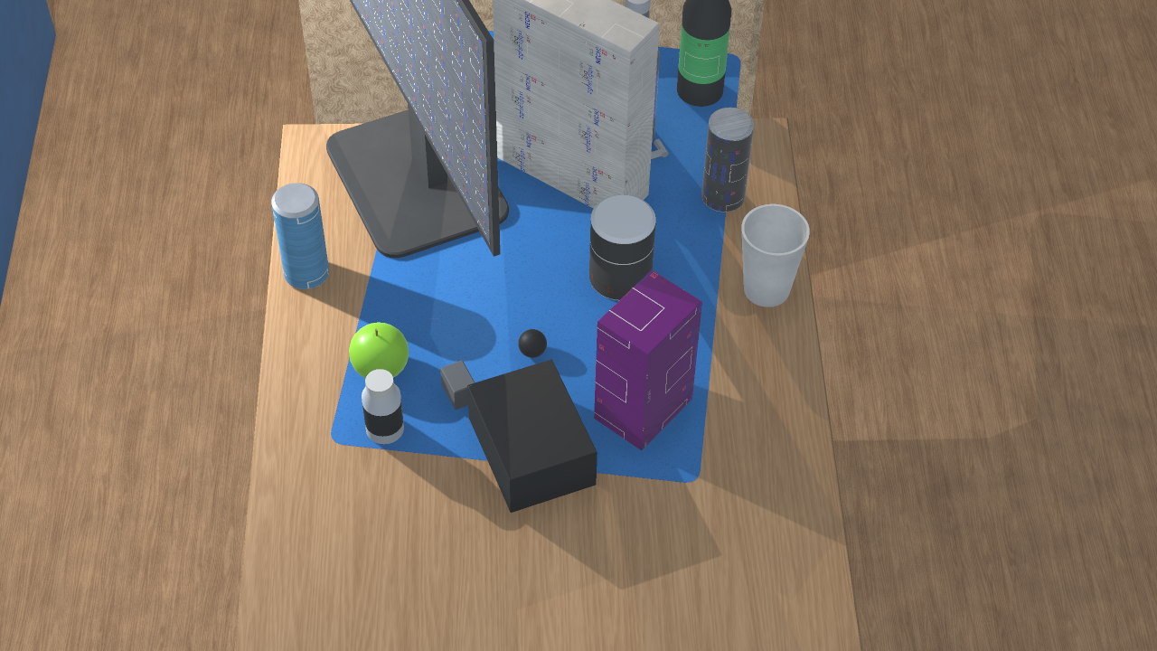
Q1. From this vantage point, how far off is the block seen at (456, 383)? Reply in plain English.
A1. The depth of the block seen at (456, 383) is 6.8ft.

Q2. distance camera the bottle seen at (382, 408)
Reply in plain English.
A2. Relative to the camera, the bottle seen at (382, 408) sits at a depth of 6.6ft.

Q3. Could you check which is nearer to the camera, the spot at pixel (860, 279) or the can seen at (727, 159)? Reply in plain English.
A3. Measured from the camera, the closer of the spot at pixel (860, 279) and the can seen at (727, 159) is the can seen at (727, 159).

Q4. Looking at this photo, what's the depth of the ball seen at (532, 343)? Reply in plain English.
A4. The ball seen at (532, 343) appears at a camera distance of 6.9ft.

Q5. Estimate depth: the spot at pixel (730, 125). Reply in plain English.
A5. Seen from the camera, the spot at pixel (730, 125) lies at a depth of 7.1ft.

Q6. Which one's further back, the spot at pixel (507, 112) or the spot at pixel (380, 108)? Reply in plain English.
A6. Between the spot at pixel (507, 112) and the spot at pixel (380, 108), the more distant from the lens is the spot at pixel (380, 108).

